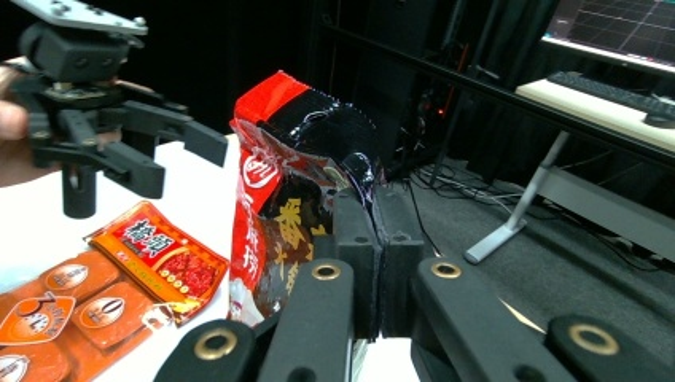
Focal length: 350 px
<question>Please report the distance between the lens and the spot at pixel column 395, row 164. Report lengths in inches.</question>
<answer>75.3 in</answer>
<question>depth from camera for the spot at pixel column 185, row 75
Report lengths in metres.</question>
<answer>1.232 m</answer>
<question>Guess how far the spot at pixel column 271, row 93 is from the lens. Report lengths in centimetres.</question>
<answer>15.5 cm</answer>
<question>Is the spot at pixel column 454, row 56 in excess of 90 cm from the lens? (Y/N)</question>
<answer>Y</answer>
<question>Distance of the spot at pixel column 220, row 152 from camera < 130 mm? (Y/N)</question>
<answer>N</answer>
